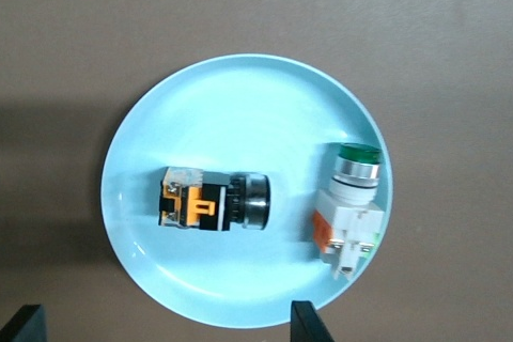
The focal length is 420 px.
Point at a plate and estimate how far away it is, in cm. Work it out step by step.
Position in the image: (270, 115)
Edges: (246, 55), (246, 327)
Apparent span = 327 - 55 = 272 px
Real span ≈ 18.4 cm
Depth = focal length * real span / apparent span = 420 * 18.4 / 272 = 28.4 cm
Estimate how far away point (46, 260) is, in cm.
29.5
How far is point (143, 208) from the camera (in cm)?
28.0
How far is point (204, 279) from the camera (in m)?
0.293
